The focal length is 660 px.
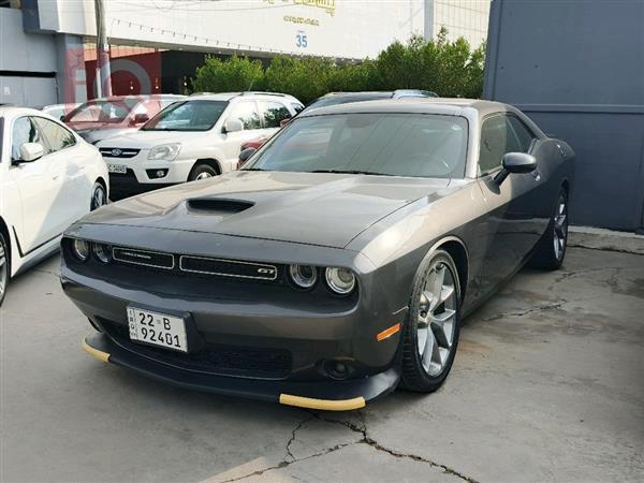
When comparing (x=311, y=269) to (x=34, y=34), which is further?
(x=34, y=34)

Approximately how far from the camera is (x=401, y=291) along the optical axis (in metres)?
2.95

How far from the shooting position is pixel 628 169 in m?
6.84

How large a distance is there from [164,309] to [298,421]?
819 mm

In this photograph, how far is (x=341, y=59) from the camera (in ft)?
155

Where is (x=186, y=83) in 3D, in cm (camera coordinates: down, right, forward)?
(-966, -828, 4038)

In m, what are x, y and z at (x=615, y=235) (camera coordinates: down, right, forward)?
(-0.06, 2.96, 6.67)

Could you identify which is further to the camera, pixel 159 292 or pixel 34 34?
pixel 34 34

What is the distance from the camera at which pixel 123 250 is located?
3.21m

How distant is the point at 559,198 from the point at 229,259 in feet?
12.1

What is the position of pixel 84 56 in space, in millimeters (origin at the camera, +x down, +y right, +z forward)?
(-8092, -10390, 28922)

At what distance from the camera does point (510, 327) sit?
434 cm

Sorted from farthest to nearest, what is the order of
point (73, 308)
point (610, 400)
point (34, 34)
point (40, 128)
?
1. point (34, 34)
2. point (40, 128)
3. point (73, 308)
4. point (610, 400)

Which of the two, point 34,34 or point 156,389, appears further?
point 34,34

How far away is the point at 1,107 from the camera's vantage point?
5.78m

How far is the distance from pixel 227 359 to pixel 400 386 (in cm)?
87

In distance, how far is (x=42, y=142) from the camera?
5.88 meters

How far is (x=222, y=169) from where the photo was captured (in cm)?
903

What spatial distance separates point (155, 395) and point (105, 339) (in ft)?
1.33

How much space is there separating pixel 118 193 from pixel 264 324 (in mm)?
6677

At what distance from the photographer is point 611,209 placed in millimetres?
6969

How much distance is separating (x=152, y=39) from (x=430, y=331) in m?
32.2

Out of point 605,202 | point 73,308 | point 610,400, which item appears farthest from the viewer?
point 605,202
